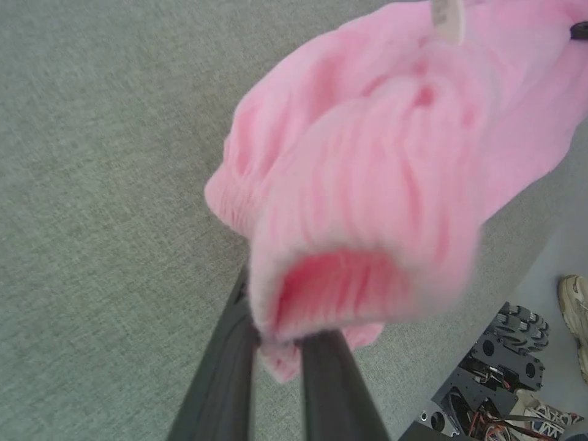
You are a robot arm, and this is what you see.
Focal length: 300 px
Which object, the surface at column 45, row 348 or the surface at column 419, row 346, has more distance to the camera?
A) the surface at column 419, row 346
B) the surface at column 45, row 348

A

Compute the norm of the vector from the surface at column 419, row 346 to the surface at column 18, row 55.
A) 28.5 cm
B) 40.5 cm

A

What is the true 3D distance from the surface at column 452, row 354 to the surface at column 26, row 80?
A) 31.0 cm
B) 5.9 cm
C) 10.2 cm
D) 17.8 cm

A

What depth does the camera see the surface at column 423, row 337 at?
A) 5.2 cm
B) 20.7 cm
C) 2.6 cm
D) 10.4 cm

B

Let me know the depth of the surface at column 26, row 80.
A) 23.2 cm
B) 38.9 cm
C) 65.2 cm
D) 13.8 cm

D

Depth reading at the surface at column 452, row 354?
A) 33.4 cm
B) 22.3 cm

B

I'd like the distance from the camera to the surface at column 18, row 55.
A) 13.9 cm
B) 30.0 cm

A

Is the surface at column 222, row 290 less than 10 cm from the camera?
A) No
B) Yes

A

